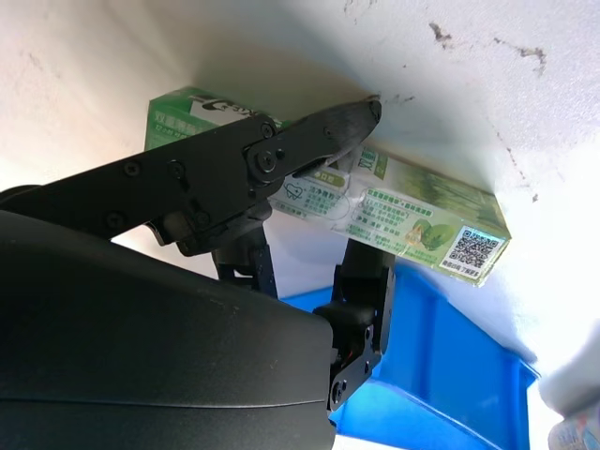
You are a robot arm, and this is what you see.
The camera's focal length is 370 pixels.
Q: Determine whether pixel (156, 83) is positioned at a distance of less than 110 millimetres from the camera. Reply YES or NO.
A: NO
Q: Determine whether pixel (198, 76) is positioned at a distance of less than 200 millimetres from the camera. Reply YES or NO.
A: YES
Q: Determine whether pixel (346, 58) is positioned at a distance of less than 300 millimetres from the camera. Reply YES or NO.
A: YES
